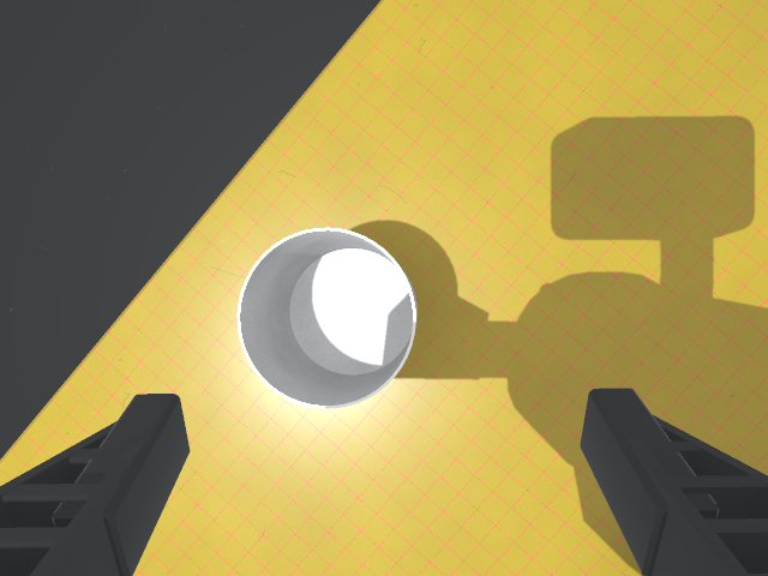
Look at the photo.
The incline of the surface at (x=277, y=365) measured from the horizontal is 89°.
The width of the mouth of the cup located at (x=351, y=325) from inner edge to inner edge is 5.8 cm.
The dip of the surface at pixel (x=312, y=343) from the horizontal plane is 0°.
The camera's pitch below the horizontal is 85°.
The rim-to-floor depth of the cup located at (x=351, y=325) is 6.2 cm.
